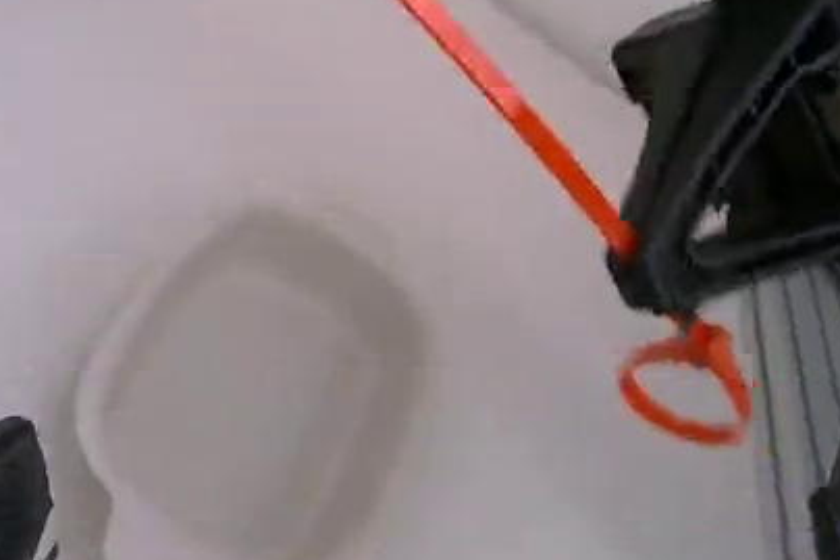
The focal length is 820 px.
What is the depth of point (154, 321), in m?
0.379
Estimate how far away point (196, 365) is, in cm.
39.3
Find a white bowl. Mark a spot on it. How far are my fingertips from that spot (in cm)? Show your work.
Where the fingertips would meet: at (441, 456), depth ~ 9.5 cm
White bowl: at (256, 406), depth ~ 39.7 cm
Ahead = object depth - fingertip depth = 39.7 - 9.5 = 30.2 cm
Right of the fingertips ~ -8.9 cm
Down from the fingertips ~ 8.5 cm
Total distance = sqrt(ahead**2 + right**2 + down**2) = sqrt(30.2**2 + (-8.9)**2 + 8.5**2) = 32.6 cm
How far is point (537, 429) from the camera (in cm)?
49.8
